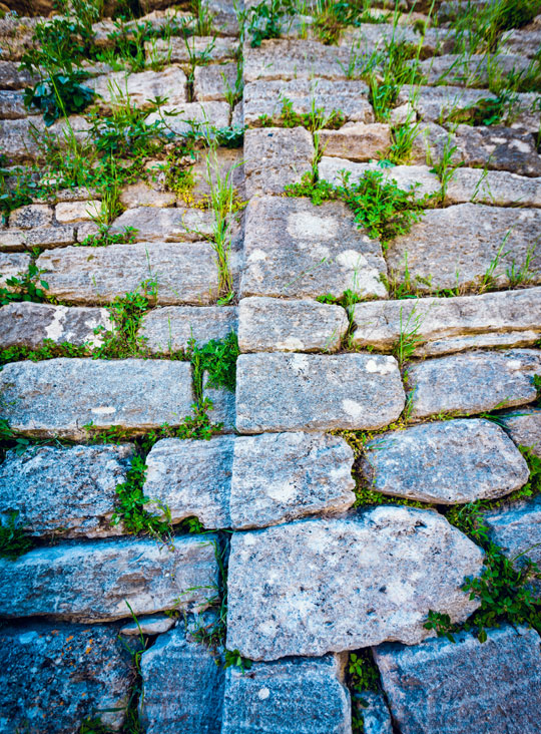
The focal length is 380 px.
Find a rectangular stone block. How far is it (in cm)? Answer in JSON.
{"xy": [131, 272], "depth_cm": 113.0}
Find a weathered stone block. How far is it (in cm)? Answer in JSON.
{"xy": [346, 583], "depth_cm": 80.1}
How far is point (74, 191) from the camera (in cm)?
122.5
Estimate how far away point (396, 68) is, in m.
1.290
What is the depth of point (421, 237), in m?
1.106
